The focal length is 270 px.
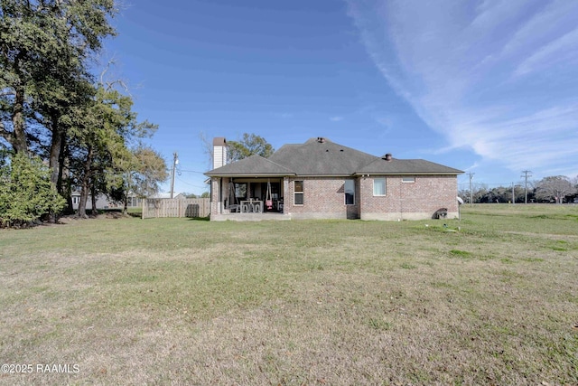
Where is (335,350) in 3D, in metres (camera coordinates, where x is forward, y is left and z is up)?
(2.53, -0.44, -1.47)

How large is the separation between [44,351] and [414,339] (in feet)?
11.6

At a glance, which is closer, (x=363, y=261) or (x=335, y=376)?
(x=335, y=376)

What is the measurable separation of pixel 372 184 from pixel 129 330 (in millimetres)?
15926

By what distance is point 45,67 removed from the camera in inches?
599

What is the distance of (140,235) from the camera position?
10.6 metres

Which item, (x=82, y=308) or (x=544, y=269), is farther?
(x=544, y=269)

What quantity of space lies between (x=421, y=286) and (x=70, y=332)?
4.66m

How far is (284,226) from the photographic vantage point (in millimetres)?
13258

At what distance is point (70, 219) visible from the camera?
19.3 metres

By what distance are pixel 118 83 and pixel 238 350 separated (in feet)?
83.7

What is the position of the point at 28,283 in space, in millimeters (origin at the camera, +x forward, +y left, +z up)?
(4500, 4343, -1505)

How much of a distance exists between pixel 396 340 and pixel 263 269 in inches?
119

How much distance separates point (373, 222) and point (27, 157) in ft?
62.3

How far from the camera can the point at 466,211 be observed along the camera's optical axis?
27.7 meters

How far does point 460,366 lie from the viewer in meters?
2.27

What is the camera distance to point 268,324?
303 cm

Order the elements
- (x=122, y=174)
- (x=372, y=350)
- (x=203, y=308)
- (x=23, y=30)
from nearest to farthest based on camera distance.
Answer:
1. (x=372, y=350)
2. (x=203, y=308)
3. (x=23, y=30)
4. (x=122, y=174)

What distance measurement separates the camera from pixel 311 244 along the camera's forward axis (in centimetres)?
809

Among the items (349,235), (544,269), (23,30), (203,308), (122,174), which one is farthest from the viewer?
(122,174)

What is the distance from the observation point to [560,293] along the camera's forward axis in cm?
392

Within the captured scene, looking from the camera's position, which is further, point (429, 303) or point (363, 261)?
point (363, 261)

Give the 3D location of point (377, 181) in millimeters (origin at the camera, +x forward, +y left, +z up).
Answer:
(17141, -5648, 745)
